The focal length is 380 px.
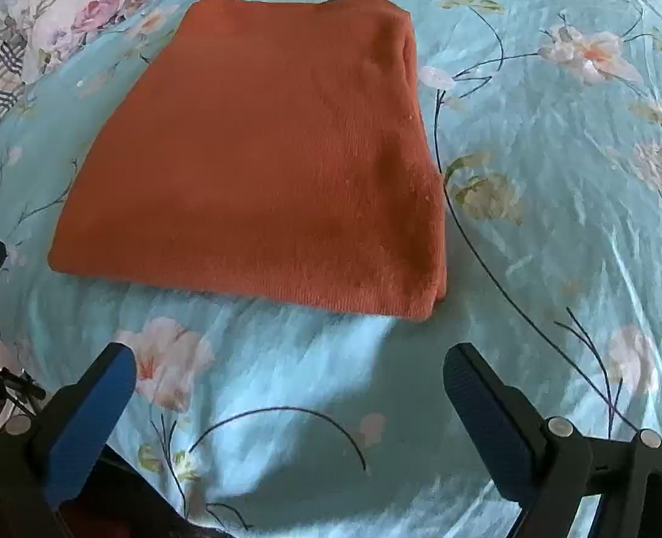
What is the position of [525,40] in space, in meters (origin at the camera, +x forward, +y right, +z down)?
(0.275, 0.192, -0.208)

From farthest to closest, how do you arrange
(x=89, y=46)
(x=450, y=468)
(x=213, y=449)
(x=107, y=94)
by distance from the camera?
(x=89, y=46) → (x=107, y=94) → (x=213, y=449) → (x=450, y=468)

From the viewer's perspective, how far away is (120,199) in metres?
0.19

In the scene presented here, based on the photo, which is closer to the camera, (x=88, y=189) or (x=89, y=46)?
(x=88, y=189)

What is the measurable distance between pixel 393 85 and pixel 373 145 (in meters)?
0.05

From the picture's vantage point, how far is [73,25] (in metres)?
0.41

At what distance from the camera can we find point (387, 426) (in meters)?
0.15

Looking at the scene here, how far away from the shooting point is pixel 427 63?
268 mm

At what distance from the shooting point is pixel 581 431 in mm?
115

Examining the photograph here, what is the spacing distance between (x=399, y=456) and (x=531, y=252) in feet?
0.37

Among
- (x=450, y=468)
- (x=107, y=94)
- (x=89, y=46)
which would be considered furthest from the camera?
(x=89, y=46)

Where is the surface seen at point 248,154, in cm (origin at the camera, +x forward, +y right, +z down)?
(19.4, -4.4, -6.2)

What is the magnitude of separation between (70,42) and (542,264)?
688 mm

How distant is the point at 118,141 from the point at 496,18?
36.3cm

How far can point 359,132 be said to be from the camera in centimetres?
19.5

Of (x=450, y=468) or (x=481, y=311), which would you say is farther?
(x=481, y=311)

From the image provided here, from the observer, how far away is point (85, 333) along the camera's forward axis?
0.619 ft

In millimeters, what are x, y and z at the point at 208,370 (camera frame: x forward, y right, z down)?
(173, -58, 51)

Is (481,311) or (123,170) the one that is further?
(123,170)

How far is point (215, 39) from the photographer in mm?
257

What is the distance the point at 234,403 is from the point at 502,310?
131 millimetres

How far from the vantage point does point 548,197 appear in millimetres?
183

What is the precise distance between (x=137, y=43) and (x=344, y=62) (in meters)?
0.35
